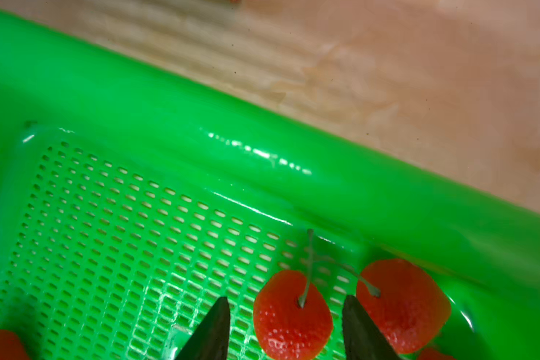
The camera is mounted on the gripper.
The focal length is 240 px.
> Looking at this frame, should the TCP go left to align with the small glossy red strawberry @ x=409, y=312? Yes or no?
no
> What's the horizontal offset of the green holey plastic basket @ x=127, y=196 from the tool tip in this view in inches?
left 4.0
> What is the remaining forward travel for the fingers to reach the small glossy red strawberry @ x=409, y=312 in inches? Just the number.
0.4
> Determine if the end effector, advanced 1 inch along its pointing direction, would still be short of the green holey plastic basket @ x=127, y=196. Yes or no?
yes
